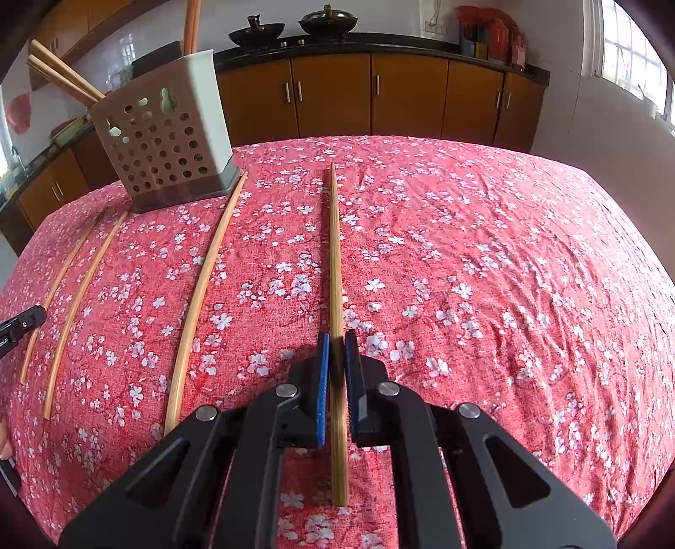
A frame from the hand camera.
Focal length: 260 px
Give me the range from the camera to point (x=232, y=363). Round it.
12 cm
If I'm looking through this camera, how far away is point (x=315, y=246)? Round it.
17 cm
Is it point (x=427, y=105) or point (x=406, y=308) that's closer to the camera?
point (x=406, y=308)
What's the distance to point (x=434, y=102) from the camera position? Round it.
106 cm
Let me know the depth of point (x=263, y=86). Round it.
95 cm
